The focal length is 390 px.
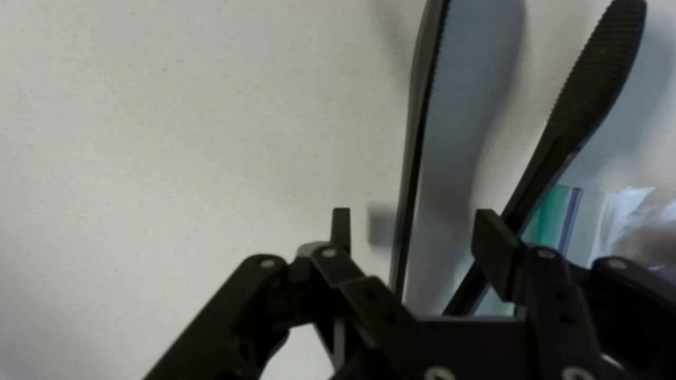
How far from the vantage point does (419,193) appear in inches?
6.97

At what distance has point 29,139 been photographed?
157 mm

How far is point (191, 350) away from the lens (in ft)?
0.273

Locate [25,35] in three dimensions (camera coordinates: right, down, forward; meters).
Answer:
(-0.117, -0.058, 0.144)

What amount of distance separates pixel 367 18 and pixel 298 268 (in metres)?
0.098

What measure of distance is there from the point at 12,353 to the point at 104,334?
47mm

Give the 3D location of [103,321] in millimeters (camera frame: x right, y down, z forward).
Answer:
(-116, 64, 189)

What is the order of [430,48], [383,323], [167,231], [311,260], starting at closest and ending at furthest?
[383,323] < [311,260] < [430,48] < [167,231]

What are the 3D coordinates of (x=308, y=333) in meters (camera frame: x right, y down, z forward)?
(-0.017, 0.074, 0.201)

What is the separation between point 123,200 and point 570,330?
169 mm

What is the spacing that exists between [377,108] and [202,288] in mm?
118

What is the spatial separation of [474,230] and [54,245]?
0.612 ft

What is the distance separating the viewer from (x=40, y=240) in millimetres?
172

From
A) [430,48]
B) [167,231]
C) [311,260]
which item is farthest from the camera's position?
[167,231]

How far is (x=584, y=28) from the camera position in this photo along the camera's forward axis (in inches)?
6.17

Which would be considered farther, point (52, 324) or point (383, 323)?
point (52, 324)

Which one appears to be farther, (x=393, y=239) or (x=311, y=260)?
(x=393, y=239)

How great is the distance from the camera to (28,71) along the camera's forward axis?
148 millimetres

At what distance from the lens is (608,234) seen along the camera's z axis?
191mm

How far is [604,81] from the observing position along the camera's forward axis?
0.133 metres

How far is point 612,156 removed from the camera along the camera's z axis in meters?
0.177

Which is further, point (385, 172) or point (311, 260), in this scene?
point (385, 172)

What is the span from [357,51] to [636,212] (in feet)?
0.510
